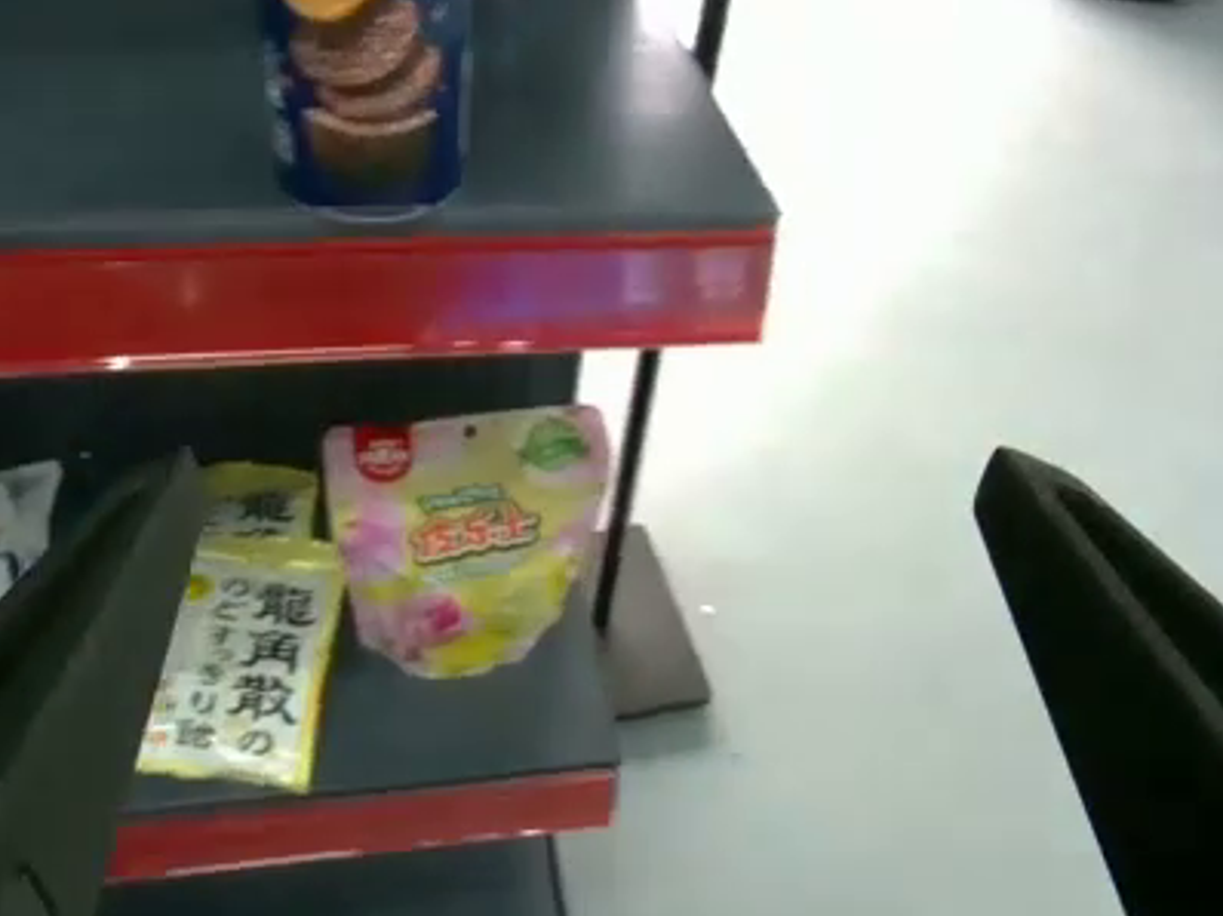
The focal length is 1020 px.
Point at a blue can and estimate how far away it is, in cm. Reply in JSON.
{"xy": [364, 23], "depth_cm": 28.9}
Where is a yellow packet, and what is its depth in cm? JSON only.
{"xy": [235, 717], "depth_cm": 66.8}
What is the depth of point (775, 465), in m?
1.601
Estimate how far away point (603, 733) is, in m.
0.710
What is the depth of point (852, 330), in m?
1.821
